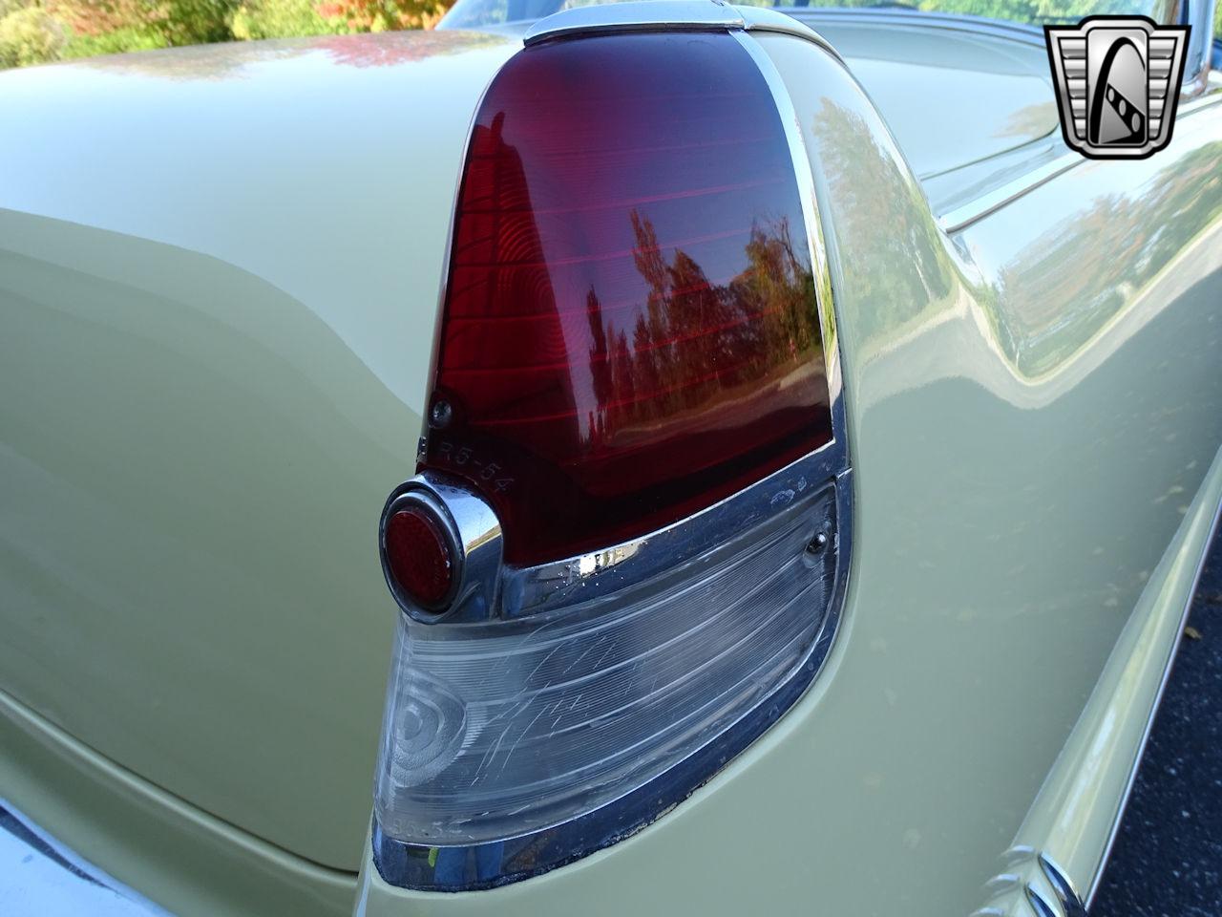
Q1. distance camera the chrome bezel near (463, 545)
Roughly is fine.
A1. 51 centimeters

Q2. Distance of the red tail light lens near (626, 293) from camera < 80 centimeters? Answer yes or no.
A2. Yes

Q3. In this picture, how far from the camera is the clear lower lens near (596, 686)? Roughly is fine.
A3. 54 centimeters

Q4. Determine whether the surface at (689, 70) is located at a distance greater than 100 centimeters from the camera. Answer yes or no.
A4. No

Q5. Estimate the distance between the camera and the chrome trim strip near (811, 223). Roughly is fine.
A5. 56 centimeters

